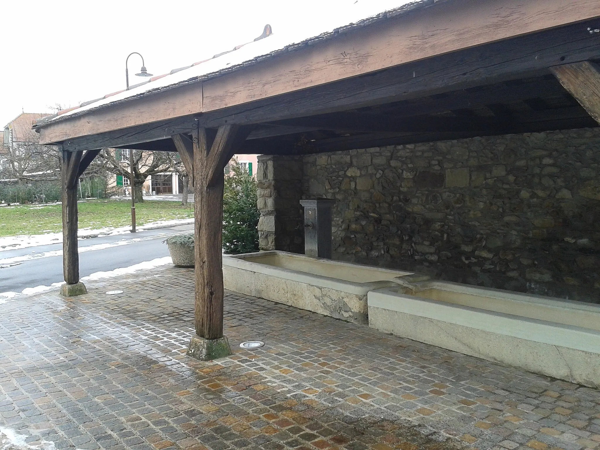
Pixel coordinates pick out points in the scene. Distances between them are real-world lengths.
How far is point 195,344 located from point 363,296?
5.85 feet

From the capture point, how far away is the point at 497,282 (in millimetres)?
6473

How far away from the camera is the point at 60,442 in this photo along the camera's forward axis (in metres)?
3.08

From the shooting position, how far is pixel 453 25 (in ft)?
7.93

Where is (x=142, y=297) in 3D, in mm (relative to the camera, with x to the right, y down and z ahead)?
(-2236, 1032, 7117)

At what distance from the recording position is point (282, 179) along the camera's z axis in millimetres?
9055

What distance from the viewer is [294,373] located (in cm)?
411

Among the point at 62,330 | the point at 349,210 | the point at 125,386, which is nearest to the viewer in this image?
the point at 125,386

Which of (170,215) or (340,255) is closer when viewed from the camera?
(340,255)

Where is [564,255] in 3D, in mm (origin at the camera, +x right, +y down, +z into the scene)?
(3098, 363, 5867)

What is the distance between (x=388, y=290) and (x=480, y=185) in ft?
8.05

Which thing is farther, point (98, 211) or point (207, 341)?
point (98, 211)

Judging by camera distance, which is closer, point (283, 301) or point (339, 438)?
point (339, 438)

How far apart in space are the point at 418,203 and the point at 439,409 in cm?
443

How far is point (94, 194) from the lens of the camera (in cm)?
3089

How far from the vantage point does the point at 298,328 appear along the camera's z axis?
534 cm

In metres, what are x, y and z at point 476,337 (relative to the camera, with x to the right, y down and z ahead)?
(1.49, 0.95, 4.22)

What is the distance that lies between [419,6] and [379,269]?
4.01 meters

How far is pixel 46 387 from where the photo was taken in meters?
3.94

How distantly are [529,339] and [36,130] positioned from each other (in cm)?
700

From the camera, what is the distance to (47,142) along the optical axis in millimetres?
6980

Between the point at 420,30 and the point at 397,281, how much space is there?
3.23m

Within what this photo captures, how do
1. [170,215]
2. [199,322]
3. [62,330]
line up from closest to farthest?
[199,322] → [62,330] → [170,215]
